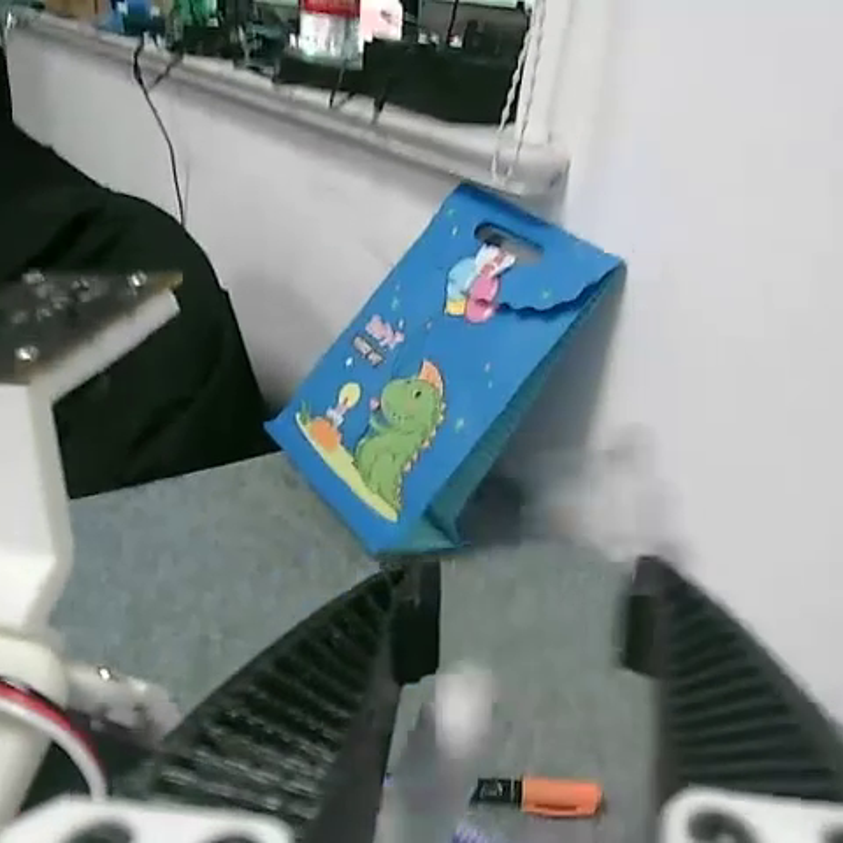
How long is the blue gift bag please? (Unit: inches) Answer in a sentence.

The estimate for the length of the blue gift bag is 11.0 in.

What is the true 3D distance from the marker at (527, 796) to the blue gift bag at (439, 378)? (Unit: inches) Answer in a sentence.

The 3D distance between the marker and the blue gift bag comes to 11.9 in.

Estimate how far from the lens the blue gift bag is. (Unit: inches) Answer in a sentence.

In this image, the depth of the blue gift bag is roughly 23.6 in.

